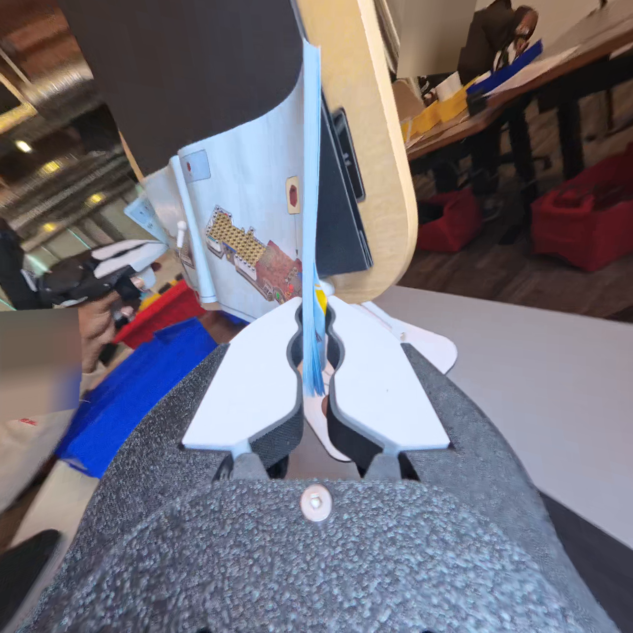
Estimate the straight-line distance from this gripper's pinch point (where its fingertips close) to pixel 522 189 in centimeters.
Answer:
190.5

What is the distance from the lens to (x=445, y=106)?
151.8 centimetres

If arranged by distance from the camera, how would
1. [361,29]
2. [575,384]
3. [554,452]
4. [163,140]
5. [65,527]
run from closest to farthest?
[361,29], [554,452], [575,384], [163,140], [65,527]

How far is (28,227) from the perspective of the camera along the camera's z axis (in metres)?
4.468

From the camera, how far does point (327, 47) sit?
0.109 metres

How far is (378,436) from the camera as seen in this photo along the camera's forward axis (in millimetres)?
65

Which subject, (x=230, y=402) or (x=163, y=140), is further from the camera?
(x=163, y=140)

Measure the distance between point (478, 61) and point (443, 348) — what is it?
2232mm

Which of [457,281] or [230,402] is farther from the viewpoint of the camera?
[457,281]

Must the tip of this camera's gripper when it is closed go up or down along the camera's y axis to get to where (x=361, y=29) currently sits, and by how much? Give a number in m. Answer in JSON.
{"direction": "up", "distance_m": 0.099}

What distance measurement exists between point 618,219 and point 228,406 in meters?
1.477

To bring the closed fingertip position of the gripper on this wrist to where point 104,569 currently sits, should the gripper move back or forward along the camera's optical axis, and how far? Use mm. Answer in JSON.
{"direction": "back", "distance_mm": 102}

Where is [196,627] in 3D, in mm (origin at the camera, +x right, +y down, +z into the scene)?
(-17, 43, 37)

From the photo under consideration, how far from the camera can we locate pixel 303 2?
107 mm

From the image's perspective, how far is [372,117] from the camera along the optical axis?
0.110 metres

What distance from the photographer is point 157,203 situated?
306 millimetres

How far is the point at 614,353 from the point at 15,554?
76.5cm

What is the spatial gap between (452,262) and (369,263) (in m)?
1.770

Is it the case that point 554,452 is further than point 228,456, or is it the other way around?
point 554,452

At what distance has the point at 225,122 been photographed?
0.543 feet

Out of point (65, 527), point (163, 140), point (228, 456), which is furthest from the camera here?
point (65, 527)

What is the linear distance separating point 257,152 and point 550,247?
5.100ft

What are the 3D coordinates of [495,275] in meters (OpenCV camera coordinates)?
(0.939, -0.213, 1.391)

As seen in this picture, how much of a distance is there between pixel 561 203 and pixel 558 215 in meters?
0.072

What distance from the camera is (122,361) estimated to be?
0.612 meters

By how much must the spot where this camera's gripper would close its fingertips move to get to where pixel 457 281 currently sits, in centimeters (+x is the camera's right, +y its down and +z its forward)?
(80.7, -19.3, 138.0)

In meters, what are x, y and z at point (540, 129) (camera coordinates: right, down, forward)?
(2.072, -1.730, 2.456)
